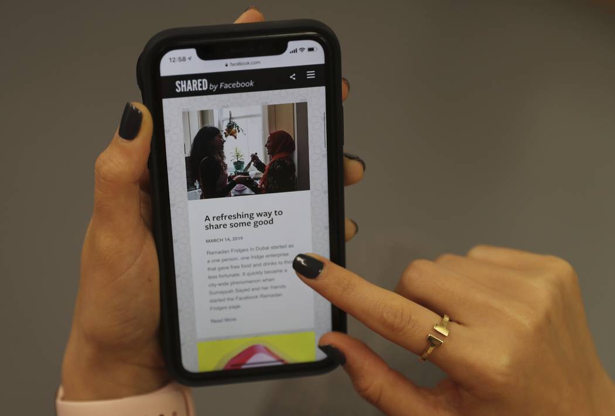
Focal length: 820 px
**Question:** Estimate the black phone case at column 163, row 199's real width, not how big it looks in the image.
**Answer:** Around 7.7 cm, I'd say.

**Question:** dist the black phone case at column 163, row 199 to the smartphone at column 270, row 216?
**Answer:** Roughly 4.4 cm in a straight line.

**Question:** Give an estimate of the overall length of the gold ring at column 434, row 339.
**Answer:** I'd guess 2.0 cm.

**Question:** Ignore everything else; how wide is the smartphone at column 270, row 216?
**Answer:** Somewhere near 7.7 cm.

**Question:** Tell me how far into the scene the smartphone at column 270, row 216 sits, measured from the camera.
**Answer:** Depth: 33.6 cm.

